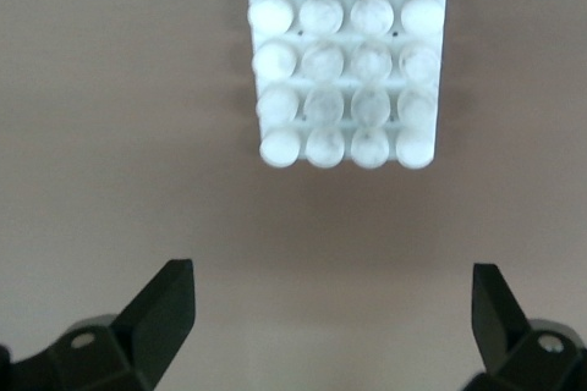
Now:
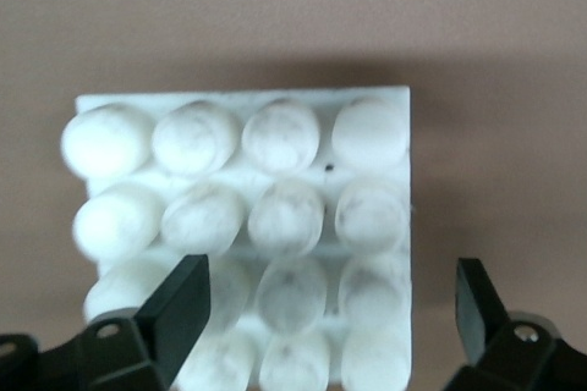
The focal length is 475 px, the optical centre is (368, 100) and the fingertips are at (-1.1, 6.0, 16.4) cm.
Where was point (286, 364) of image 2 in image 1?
[367, 142]
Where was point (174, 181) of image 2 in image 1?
[304, 38]
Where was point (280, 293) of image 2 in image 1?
[366, 103]
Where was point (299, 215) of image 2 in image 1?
[380, 59]
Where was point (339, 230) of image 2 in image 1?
[402, 68]
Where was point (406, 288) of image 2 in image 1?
[435, 105]
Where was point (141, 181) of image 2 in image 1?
[285, 37]
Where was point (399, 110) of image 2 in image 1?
[440, 2]
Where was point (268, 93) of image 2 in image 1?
out of view
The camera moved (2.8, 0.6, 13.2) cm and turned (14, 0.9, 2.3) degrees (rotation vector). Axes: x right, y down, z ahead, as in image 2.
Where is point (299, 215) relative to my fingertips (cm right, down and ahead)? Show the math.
In image 1: (380, 59)
Lens distortion: small
Without the rotation = (380, 59) rotated by (-14, -0.9, -2.3) degrees = (373, 175)
Shift in x = 373 − 299 = 74 px
Pixels from centre = 373 − 368 = 5 px
Depth = (focal length × move right − pixels from centre × move ahead) ÷ shift = (475 × 2.8 − 5 × 13.2) ÷ 74 = (1330 − 66) ÷ 74 = 1264 ÷ 74 = 17.1 cm
Right of the camera = (x − centre x) × depth ÷ focal length = (299 − 368) × 17.1 ÷ 475 = -2.5 cm
Down from the camera = (y − centre y) × depth ÷ focal length = (215 − 100) × 17.1 ÷ 475 = 4.1 cm
From the fingertips = (right, down, depth) − fingertips = (-2.5, 4.1, 17.1) − (-1.1, 6.0, 16.4) = (-1.4, -1.9, 0.7) cm
Would the fingertips close on that exact spot? maybe
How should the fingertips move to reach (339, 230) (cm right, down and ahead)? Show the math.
In image 1: (402, 68)
Lens distortion: small
Without the rotation = (402, 68) rotated by (-14, -0.9, -2.3) degrees = (396, 184)
Shift in x = 396 − 339 = 57 px
Pixels from centre = 396 − 368 = 28 px
Depth = (focal length × move right − pixels from centre × move ahead) ÷ shift = (475 × 2.8 − 28 × 13.2) ÷ 57 = (1330 − 369.6) ÷ 57 = 960.4 ÷ 57 = 16.8 cm
Right of the camera = (x − centre x) × depth ÷ focal length = (339 − 368) × 16.8 ÷ 475 = -1.0 cm
Down from the camera = (y − centre y) × depth ÷ focal length = (230 − 100) × 16.8 ÷ 475 = 4.6 cm
From the fingertips = (right, down, depth) − fingertips = (-1.0, 4.6, 16.8) − (-1.1, 6.0, 16.4) = (0.1, -1.4, 0.4) cm
Would the fingertips close on that exact spot? maybe
